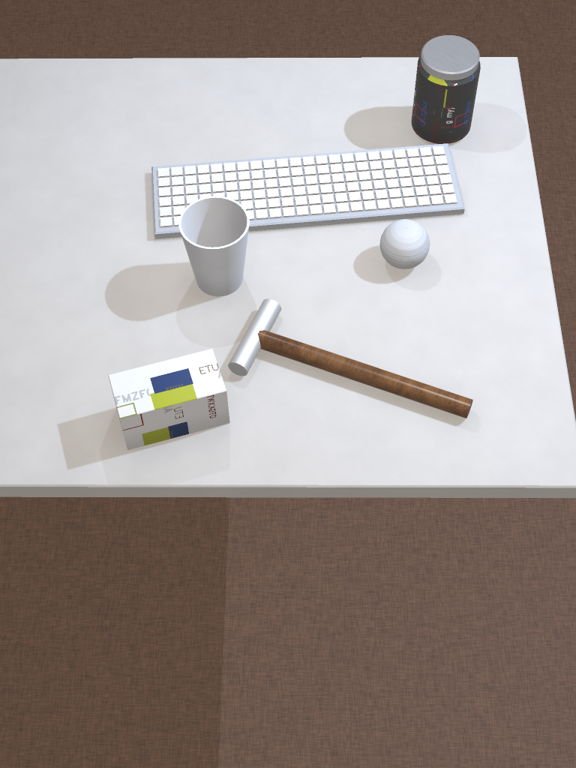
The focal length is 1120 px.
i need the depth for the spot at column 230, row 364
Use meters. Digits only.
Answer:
1.41
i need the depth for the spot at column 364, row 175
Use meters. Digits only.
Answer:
1.59
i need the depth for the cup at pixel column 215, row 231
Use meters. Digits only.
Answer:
1.49
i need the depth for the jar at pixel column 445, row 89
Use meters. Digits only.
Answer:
1.56
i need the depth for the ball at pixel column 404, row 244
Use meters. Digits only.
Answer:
1.47
